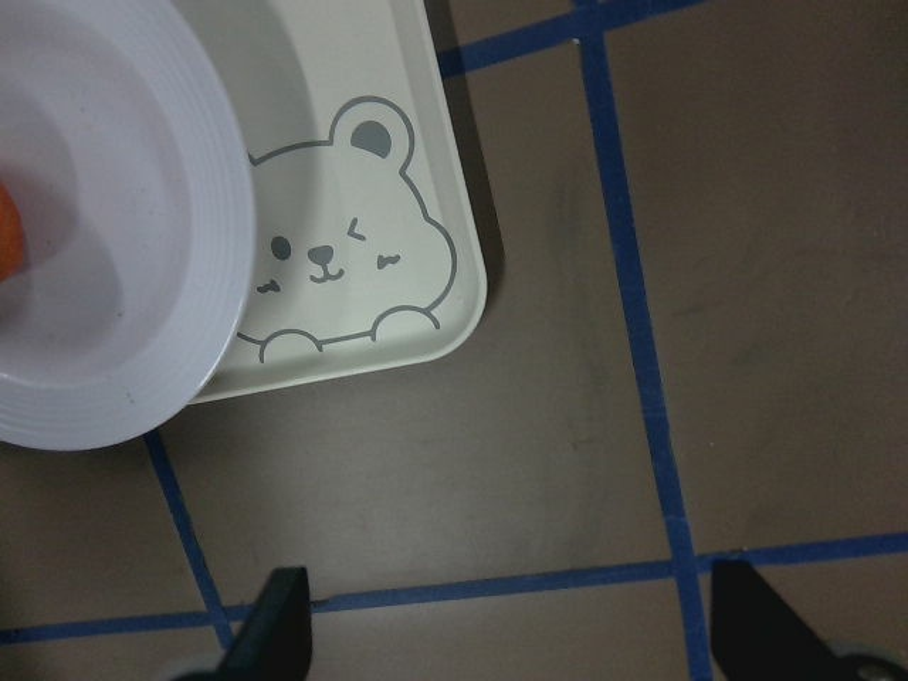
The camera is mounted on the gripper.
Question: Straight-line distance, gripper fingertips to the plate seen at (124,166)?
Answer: Approx. 246 millimetres.

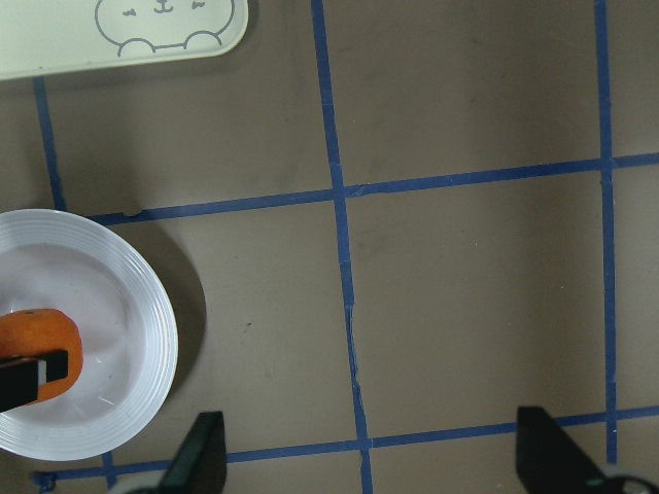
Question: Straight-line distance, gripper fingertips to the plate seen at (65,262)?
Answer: Approx. 355 millimetres.

